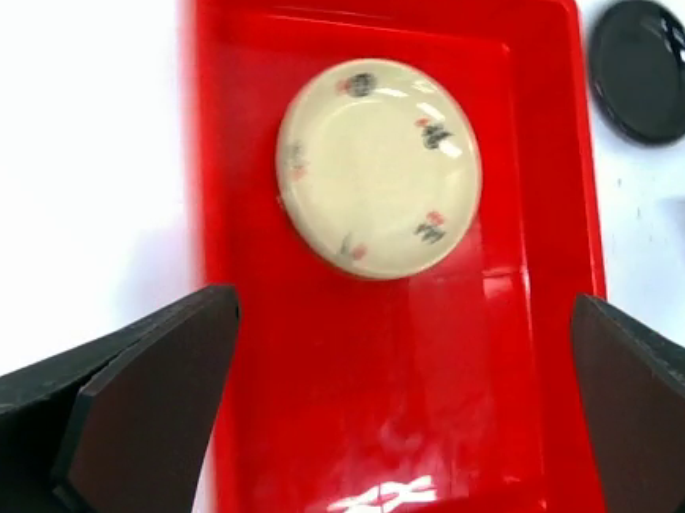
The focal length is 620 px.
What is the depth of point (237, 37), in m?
0.437
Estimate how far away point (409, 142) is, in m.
0.452
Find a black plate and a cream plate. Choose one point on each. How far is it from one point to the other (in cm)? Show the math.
Black plate: at (640, 54), depth ≈ 62.1 cm
Cream plate: at (378, 146), depth ≈ 44.0 cm
Offset in the image plane ≈ 27.6 cm
Depth offset = 62.1 - 44.0 = 18.1 cm
Straight-line distance = sqrt(offset in the image plane^2 + depth offset^2) = sqrt(27.6^2 + 18.1^2) = 33.0 cm
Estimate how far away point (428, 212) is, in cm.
45.2
